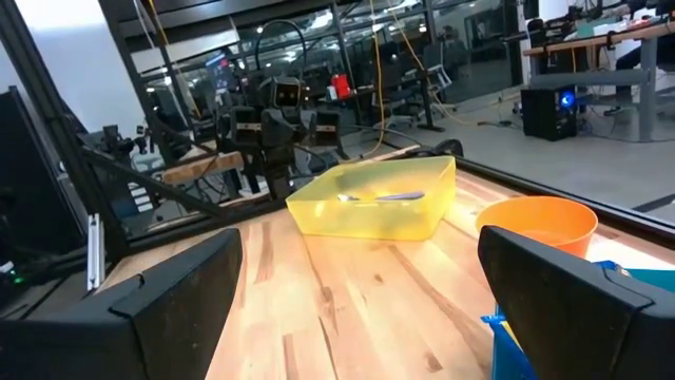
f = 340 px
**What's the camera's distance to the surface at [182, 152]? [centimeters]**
213 cm

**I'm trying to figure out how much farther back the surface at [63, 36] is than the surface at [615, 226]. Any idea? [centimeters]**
274 cm

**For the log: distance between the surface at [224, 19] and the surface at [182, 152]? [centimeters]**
246 cm

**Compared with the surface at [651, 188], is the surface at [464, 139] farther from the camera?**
yes

